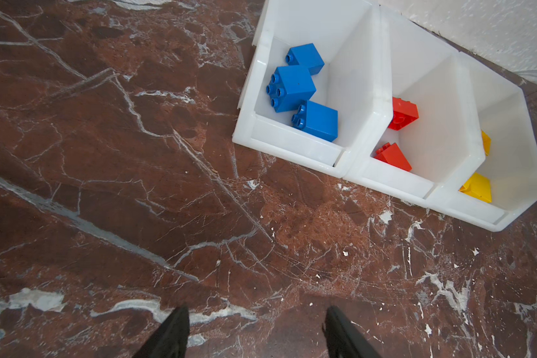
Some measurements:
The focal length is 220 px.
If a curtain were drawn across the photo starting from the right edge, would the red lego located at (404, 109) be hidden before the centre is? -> yes
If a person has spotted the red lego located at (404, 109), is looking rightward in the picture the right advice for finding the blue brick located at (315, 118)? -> no
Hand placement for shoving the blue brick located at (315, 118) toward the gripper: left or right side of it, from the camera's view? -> right
